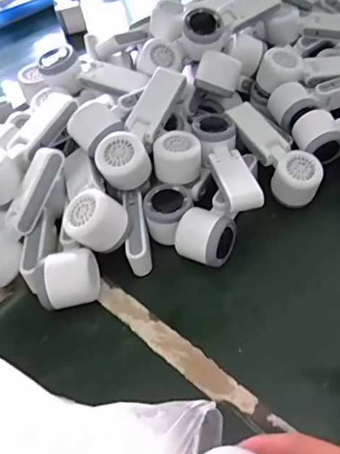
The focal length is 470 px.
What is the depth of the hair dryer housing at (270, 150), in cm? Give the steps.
Edges: (245, 101), (306, 205)
Actual size ≈ 15.9 cm
Size in the image = √((306 - 245)² + (205 - 101)²) = 121 px
Distance = focal length × actual size / size in the image = 470 × 15.9 / 121 = 61.8 cm
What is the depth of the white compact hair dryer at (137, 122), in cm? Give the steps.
Edges: (162, 67), (112, 186)
Actual size ≈ 16.1 cm
Size in the image = √((162 - 112)² + (186 - 67)²) = 129 px
Distance = focal length × actual size / size in the image = 470 × 16.1 / 129 = 58.7 cm
